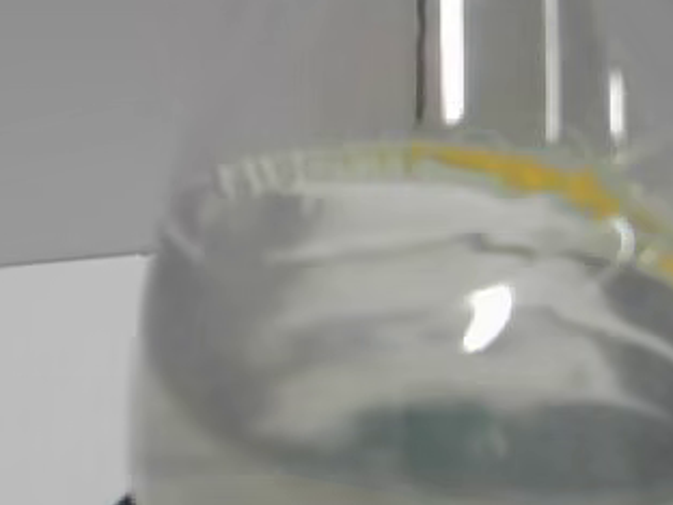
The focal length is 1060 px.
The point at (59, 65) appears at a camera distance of 462 millimetres.
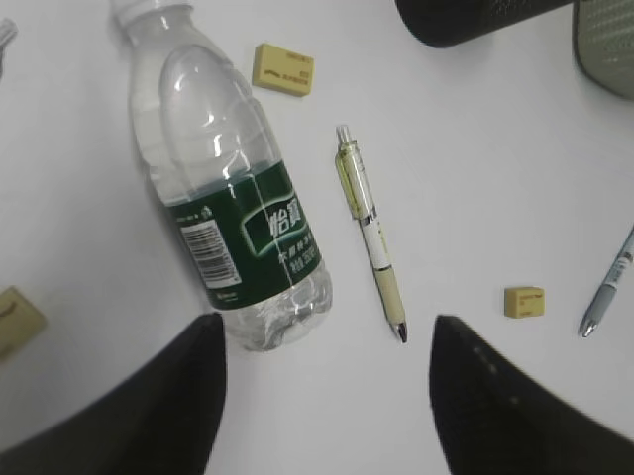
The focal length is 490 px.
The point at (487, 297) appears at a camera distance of 367 millimetres.
